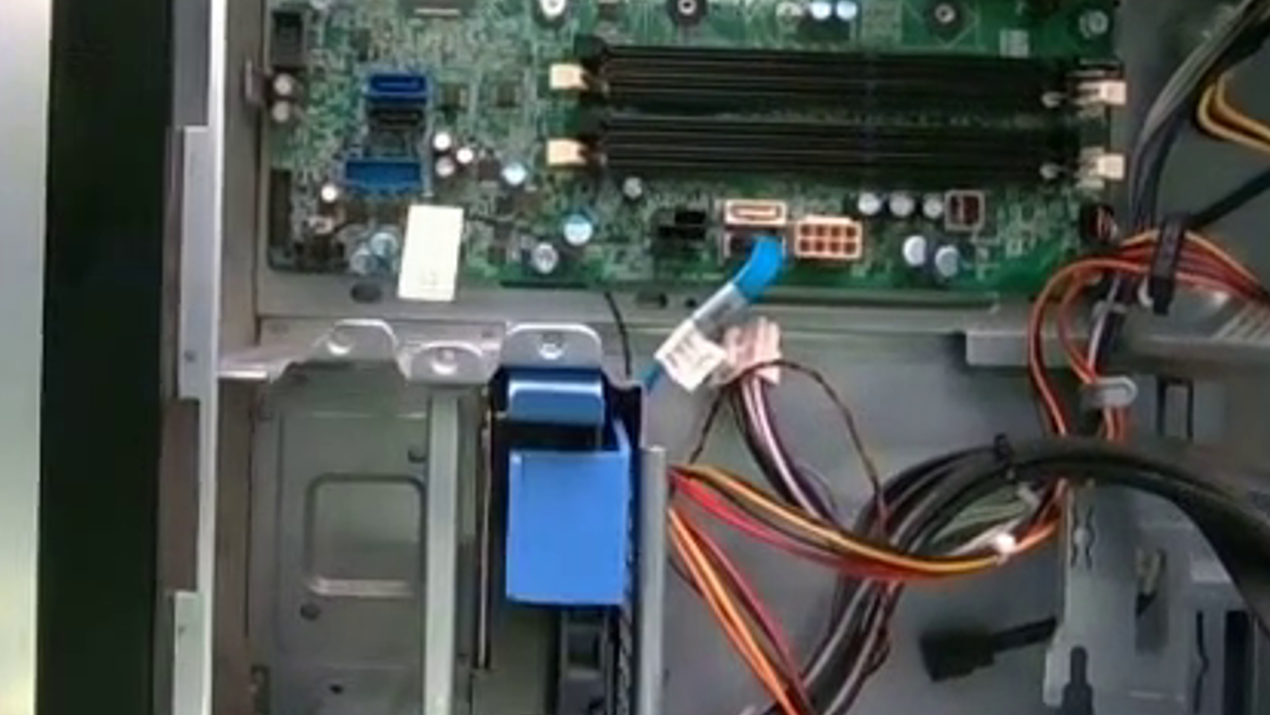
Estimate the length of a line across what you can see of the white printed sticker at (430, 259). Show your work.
True size ≈ 2.3 cm
Opposite edges: (425, 298), (437, 207)
Size in the image = √((437 − 425)² + (298 − 207)²) = 92 px
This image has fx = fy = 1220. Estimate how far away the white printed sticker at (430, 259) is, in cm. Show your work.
Distance from the camera = focal length × true size / size in the image = 1220 × 2.3 / 92 = 30.5 cm
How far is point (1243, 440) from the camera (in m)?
0.29
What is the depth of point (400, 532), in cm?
36.5
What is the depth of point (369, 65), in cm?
34.9
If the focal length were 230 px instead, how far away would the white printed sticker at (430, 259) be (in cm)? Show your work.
Distance from the camera = focal length × true size / size in the image = 230 × 2.3 / 92 = 5.8 cm
